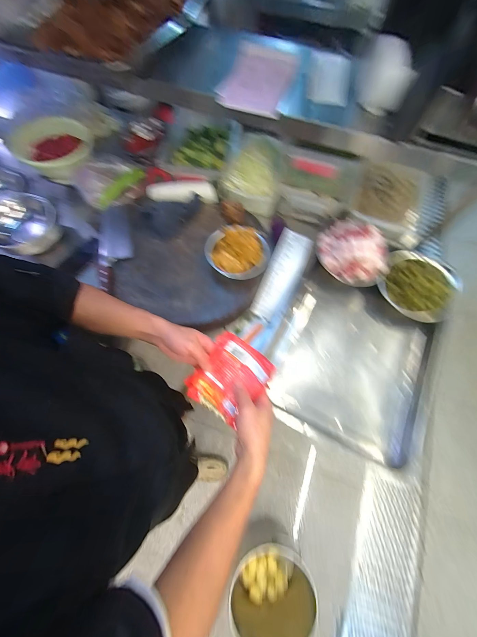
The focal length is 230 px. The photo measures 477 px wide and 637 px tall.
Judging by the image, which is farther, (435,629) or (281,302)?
(435,629)

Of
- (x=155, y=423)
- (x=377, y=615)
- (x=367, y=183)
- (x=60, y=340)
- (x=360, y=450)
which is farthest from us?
(x=377, y=615)

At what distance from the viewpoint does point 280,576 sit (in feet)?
3.519

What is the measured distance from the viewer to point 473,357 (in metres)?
1.467

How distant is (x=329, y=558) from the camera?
47.59 inches

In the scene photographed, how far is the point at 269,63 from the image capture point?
603 millimetres

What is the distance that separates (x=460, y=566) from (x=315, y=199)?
192.4 cm

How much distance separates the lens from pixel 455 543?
122.8 centimetres

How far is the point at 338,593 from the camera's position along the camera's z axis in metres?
1.127

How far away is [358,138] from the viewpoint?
52.8 centimetres

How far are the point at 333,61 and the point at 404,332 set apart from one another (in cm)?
74.1

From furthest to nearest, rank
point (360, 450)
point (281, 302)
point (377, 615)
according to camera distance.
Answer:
point (377, 615) > point (281, 302) > point (360, 450)

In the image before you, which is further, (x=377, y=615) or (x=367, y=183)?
(x=377, y=615)

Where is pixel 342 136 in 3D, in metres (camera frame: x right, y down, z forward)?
(0.240, -0.416, 0.542)

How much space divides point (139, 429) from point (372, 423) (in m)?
0.526

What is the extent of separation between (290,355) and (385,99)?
0.695 metres

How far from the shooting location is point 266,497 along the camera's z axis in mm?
1303

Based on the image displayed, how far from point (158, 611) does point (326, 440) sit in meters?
0.420

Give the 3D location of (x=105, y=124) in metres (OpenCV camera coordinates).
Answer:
(-0.533, -0.776, 0.951)

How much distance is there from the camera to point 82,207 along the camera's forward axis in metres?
0.870

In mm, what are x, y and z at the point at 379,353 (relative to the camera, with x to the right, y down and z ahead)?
(382, 98, 630)

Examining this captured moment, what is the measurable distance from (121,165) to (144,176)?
79 millimetres
